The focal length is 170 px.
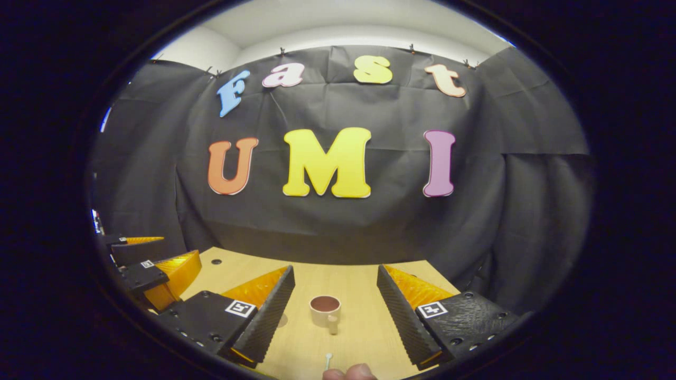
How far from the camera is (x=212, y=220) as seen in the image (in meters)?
0.651

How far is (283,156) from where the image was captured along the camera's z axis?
2.136 ft

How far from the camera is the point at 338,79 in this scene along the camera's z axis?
62.9 centimetres

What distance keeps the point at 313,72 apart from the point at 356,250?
987mm

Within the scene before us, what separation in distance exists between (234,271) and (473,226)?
104.9 centimetres

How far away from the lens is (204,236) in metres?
0.666

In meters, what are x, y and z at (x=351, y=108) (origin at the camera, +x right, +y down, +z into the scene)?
(0.052, -0.409, 0.626)

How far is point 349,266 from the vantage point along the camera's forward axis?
65.3 cm

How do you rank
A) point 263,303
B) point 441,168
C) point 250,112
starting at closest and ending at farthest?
point 263,303, point 441,168, point 250,112

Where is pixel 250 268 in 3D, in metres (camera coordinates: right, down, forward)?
(-0.363, 0.341, 0.560)

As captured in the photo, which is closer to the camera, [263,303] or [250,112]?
[263,303]

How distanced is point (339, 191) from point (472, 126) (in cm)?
73.2

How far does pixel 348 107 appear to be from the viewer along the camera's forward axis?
2.059 ft

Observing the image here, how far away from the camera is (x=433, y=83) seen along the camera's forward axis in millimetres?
581

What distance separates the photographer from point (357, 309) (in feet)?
1.260

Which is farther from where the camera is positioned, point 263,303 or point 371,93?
point 371,93

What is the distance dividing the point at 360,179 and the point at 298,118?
400 millimetres

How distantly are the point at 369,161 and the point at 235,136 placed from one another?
638 mm

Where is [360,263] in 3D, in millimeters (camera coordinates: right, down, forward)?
(93, 338, 673)

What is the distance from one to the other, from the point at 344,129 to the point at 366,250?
0.563 meters

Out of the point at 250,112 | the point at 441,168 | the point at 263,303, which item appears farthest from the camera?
the point at 250,112

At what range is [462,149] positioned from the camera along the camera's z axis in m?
0.567
